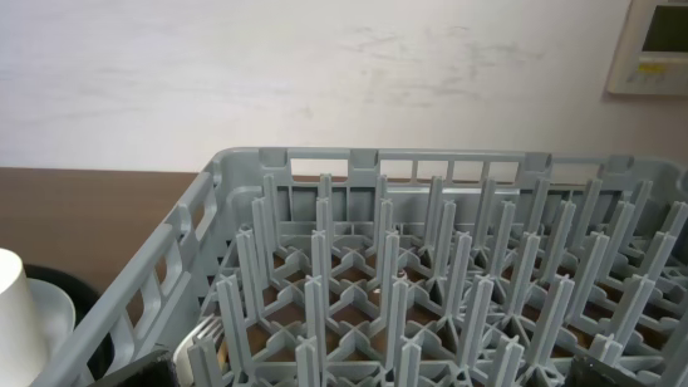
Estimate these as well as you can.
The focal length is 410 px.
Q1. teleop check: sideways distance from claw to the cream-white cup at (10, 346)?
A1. 22.4 centimetres left

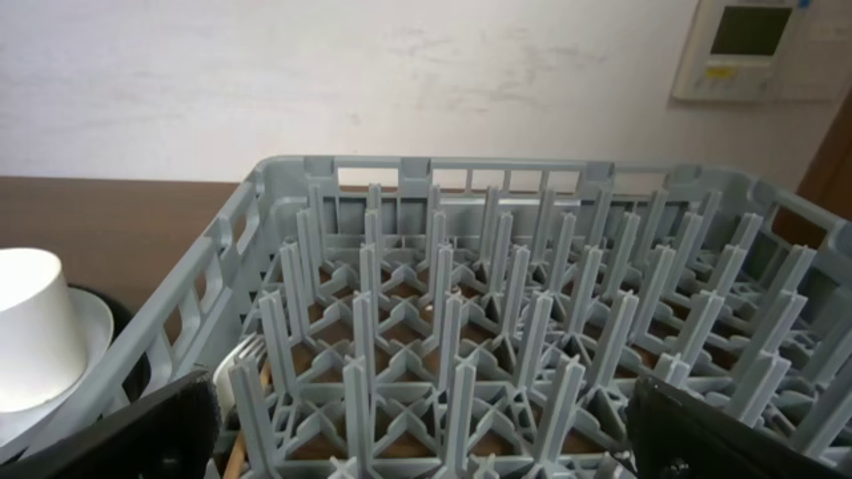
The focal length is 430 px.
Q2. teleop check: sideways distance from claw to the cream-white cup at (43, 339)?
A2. 22.0 centimetres left

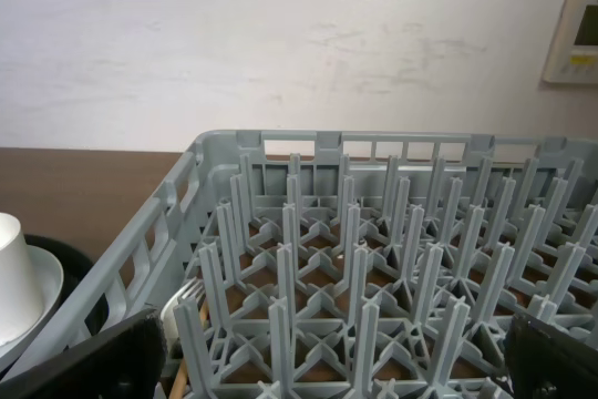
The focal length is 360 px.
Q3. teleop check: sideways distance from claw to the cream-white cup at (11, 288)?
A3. 22.1 centimetres left

